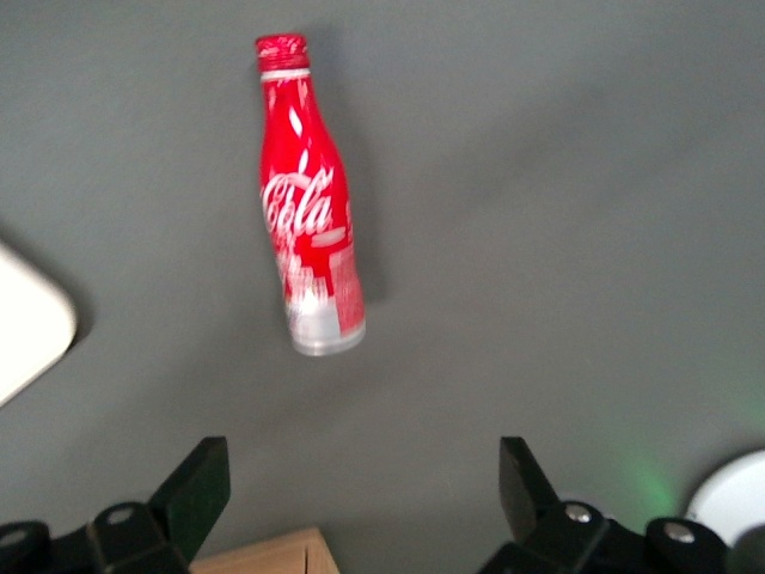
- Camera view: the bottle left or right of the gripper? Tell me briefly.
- Left!
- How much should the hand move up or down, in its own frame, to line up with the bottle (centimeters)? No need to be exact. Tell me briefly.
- Nudge it 10 cm up.
